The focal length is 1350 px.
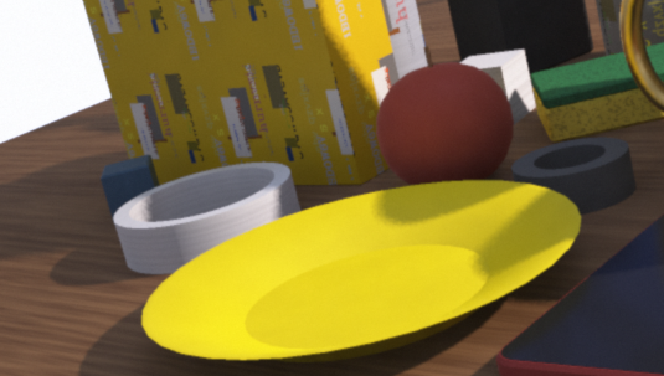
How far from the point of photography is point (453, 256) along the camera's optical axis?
56.1 centimetres

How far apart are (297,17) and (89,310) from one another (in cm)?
18.8

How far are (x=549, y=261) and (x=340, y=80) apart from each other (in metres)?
0.239

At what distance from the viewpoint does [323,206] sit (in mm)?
622

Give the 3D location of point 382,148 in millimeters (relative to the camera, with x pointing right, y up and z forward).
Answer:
(25, 19, 653)

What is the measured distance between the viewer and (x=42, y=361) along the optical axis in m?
0.571

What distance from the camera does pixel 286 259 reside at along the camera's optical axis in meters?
0.594

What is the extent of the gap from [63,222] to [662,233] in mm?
395

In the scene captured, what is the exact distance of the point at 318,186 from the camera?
0.730 m

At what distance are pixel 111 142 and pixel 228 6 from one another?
289mm

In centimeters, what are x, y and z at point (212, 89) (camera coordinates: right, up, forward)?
(-6.7, 5.5, 75.6)

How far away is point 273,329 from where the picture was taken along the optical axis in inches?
20.87

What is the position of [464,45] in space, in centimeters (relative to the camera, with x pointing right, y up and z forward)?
(8.6, 9.2, 87.5)

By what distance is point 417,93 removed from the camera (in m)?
0.635

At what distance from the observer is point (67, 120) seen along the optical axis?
1.114 metres

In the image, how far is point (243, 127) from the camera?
751 mm
